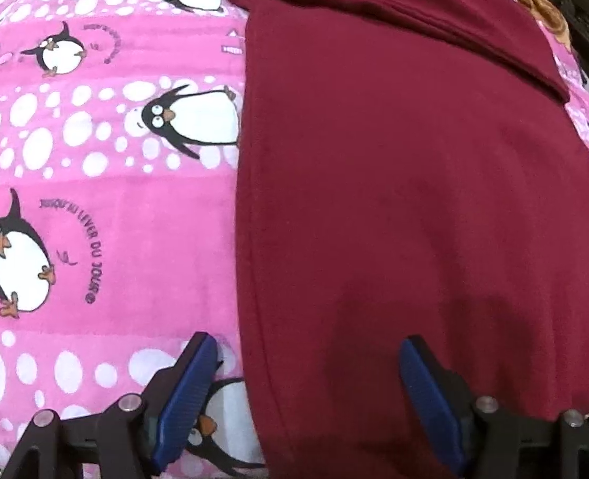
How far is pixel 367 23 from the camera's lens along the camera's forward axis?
0.691 feet

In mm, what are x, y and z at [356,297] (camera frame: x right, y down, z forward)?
(25, 24, 128)

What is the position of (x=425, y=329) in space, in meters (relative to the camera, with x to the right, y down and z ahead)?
(0.058, 0.040, 0.130)

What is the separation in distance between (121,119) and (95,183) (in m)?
0.038

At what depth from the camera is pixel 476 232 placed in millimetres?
153

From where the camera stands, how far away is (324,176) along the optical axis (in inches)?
5.73

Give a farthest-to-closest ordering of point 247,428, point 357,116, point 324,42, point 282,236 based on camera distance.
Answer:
point 324,42, point 357,116, point 282,236, point 247,428

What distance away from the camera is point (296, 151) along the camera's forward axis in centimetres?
14.8

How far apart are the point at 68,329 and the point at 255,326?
0.250 feet

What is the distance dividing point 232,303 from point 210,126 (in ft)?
0.287

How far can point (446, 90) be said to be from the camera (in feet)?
0.640

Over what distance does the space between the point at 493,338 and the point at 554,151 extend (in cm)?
19.6

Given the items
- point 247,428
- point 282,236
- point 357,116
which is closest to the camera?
point 247,428

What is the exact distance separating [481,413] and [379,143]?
0.448 feet

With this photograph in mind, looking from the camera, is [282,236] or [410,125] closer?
[282,236]

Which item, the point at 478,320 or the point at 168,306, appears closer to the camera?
the point at 168,306

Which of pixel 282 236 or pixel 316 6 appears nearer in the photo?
pixel 282 236

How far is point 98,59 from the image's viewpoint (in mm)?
146

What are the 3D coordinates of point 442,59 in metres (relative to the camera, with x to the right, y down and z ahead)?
(0.120, -0.150, 0.215)

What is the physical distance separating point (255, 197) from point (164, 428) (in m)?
0.096

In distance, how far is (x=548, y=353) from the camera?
0.450ft

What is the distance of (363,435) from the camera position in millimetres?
108

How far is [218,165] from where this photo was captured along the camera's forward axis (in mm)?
143
